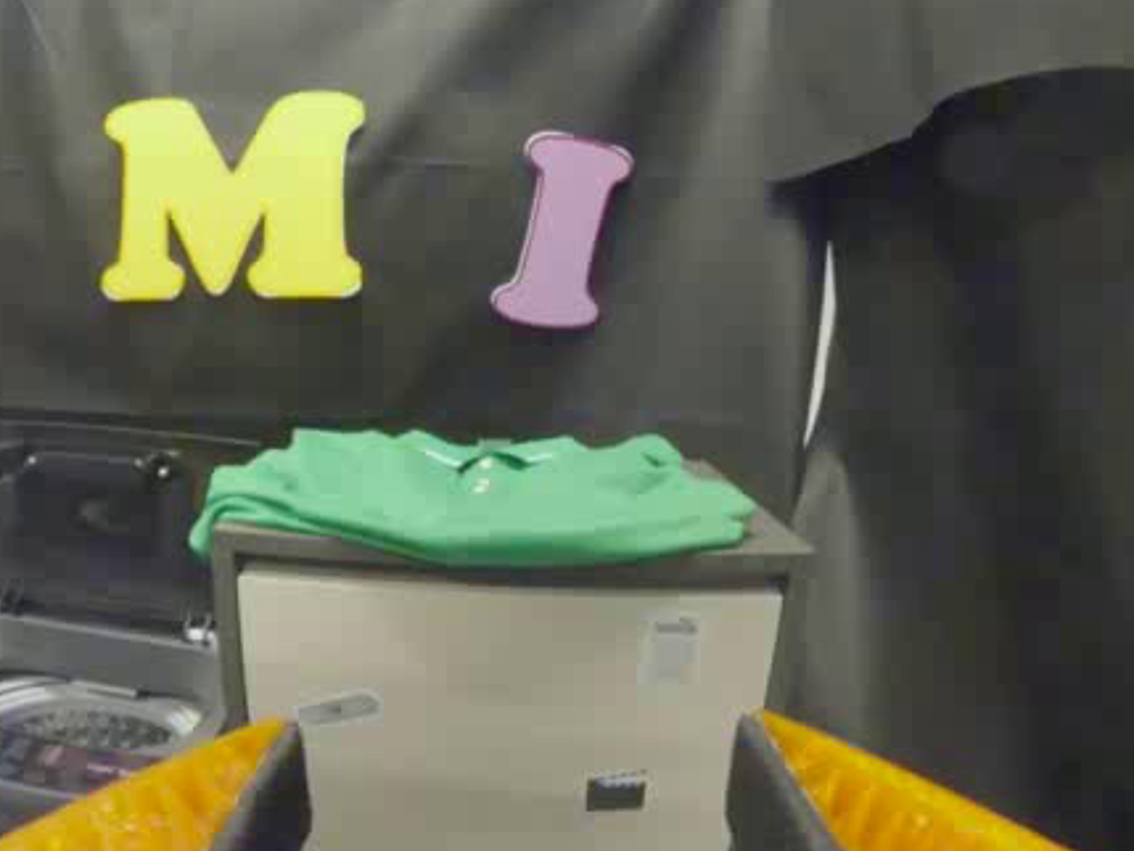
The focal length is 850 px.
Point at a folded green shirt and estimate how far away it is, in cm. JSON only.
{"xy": [471, 495], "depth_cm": 58.7}
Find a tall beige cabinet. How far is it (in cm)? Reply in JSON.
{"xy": [498, 839], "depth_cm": 54.3}
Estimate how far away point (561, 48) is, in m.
1.114
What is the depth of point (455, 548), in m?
0.504
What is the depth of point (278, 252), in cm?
109.1
